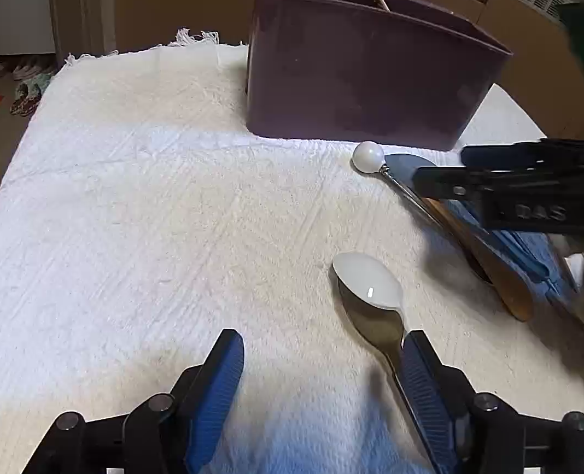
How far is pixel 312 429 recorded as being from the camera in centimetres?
12.8

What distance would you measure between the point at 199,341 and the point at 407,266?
0.395 ft

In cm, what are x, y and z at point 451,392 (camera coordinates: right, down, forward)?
(4.2, 4.1, 7.5)

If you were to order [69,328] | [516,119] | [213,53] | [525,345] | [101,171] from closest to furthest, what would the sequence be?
1. [69,328]
2. [525,345]
3. [101,171]
4. [213,53]
5. [516,119]

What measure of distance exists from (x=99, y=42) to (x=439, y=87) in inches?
38.34

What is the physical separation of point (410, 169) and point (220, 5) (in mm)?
764

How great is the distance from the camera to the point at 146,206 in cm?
18.2

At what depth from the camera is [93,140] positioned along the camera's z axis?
206 millimetres

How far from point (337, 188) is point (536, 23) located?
29.44 inches

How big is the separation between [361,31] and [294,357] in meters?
0.182

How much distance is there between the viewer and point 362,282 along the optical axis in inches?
6.36

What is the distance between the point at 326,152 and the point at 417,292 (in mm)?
116

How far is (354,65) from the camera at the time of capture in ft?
0.626

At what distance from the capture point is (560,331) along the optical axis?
6.91 inches

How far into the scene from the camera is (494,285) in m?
0.184

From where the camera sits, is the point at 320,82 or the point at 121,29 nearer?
the point at 320,82

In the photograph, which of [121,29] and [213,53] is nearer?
[213,53]

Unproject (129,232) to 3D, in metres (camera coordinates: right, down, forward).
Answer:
(-0.089, -0.003, 0.170)

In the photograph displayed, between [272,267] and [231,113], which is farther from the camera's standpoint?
[231,113]

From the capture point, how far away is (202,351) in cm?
14.1

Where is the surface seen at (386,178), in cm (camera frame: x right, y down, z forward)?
(6.5, -4.1, 22.7)

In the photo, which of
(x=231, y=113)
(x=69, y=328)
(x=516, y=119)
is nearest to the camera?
(x=69, y=328)

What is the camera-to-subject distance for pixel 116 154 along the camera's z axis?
0.201 metres
